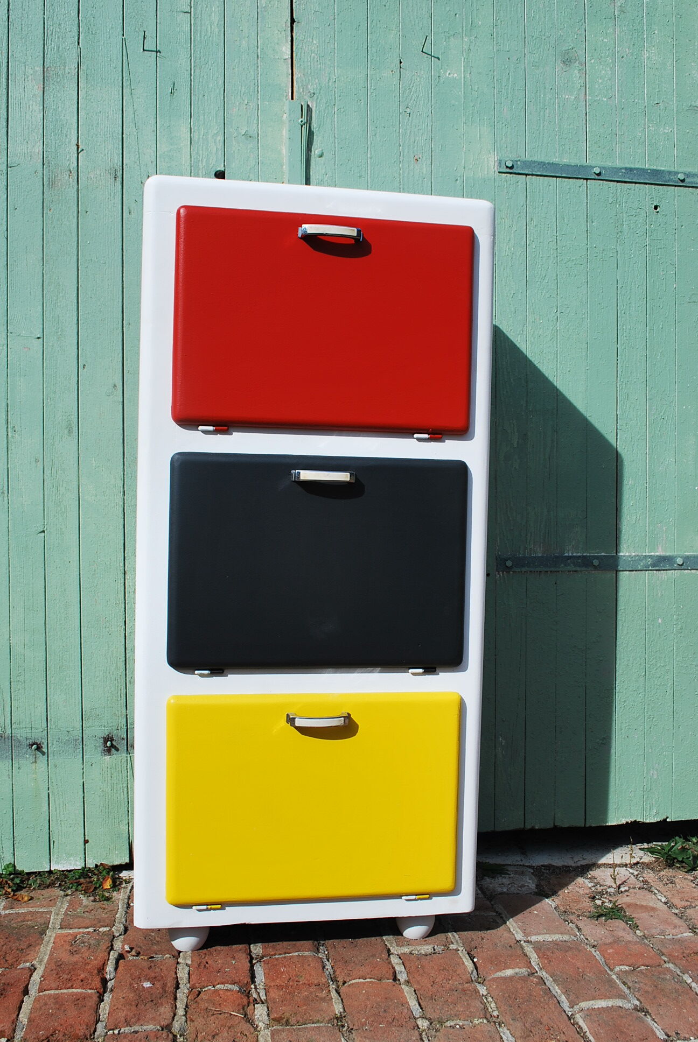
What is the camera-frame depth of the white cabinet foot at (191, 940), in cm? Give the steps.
Edges: (168, 935), (209, 933)
Physical size across the line of sight ≈ 7.1 cm
Apparent size = √((209 − 168)² + (935 − 933)²) = 41 px
Focal length ≈ 960 px
Depth = focal length × physical size / apparent size = 960 × 7.1 / 41 = 166.2 cm
